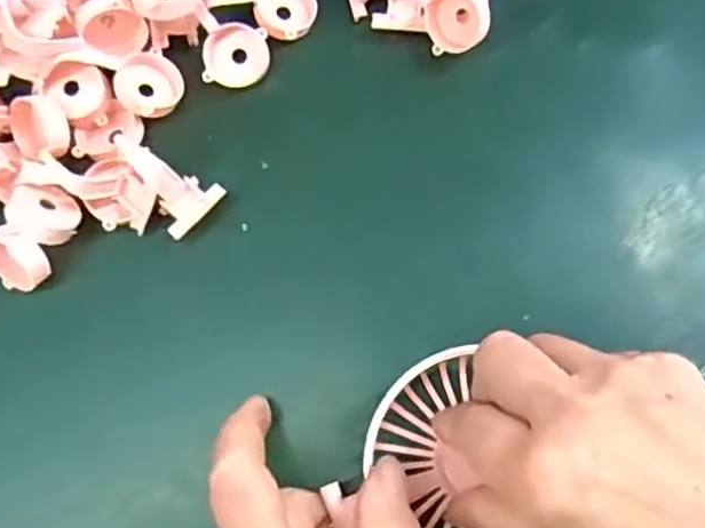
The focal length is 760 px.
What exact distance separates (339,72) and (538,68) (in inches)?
3.71

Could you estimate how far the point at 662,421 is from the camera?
0.781 ft

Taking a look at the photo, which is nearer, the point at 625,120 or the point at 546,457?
the point at 546,457

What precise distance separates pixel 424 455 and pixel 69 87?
0.223 m

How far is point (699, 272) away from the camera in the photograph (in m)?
0.335

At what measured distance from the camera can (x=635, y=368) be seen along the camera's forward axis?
248 mm

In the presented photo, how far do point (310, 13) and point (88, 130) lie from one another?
0.382 ft

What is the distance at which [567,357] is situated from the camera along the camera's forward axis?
26.5 cm

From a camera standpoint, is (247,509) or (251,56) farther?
(251,56)

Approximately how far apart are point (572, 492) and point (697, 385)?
0.060 metres

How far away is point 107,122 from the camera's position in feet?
1.166

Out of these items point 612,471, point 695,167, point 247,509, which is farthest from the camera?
point 695,167

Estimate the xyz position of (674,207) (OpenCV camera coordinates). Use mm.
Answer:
(148, -26, 341)

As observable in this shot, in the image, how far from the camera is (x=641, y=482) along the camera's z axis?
0.740 feet

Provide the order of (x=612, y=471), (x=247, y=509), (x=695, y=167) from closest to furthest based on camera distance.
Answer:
1. (x=612, y=471)
2. (x=247, y=509)
3. (x=695, y=167)

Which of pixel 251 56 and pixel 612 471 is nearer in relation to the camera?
pixel 612 471

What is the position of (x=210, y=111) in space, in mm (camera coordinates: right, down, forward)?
(-66, -71, 359)

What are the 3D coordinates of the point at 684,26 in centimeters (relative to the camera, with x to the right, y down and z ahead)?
(15.9, -11.4, 35.3)

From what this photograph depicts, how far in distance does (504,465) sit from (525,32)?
0.211 meters

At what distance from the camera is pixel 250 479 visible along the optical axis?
269mm

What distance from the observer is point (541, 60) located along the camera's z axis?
0.353 m

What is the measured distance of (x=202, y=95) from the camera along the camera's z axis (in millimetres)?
359

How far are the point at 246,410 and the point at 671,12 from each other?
0.269 meters
